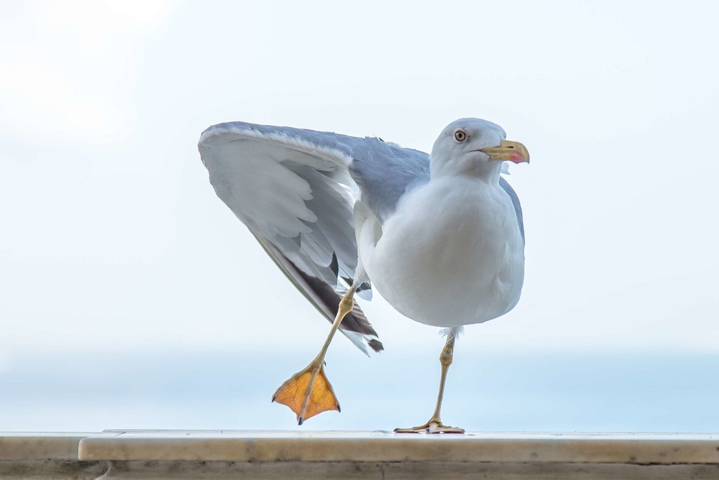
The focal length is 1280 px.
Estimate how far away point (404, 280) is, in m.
1.074
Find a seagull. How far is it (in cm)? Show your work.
Pixel: (378, 230)
Edges: (209, 178), (522, 276)
Span in pixels = √((522 - 209)² + (276 - 178)²) = 328 px
Real span ≈ 30.0 cm
Depth = focal length × real span / span in pixels = 1280 × 30.0 / 328 = 117.1 cm
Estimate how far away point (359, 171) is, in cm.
114.9
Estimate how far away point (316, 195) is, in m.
1.377
